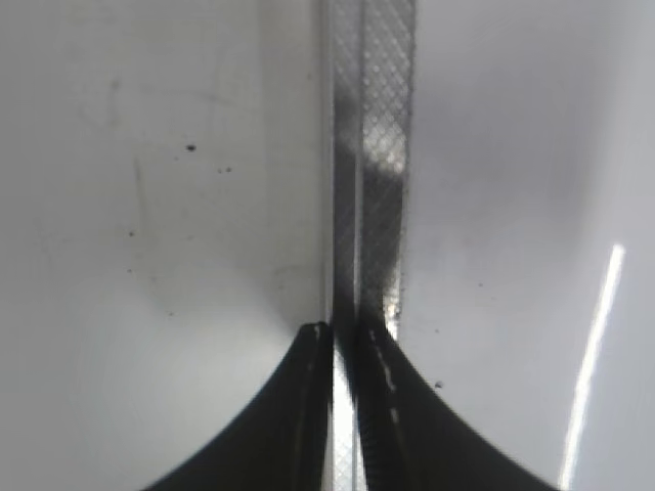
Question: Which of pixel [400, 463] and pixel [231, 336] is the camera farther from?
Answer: Pixel [231, 336] is the more distant one.

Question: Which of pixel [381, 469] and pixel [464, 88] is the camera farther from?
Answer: Pixel [464, 88] is the more distant one.

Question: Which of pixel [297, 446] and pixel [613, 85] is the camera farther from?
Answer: Pixel [613, 85] is the more distant one.

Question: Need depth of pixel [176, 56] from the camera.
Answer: 10.3 cm or so.

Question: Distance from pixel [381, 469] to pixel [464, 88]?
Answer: Roughly 7.6 cm in a straight line.

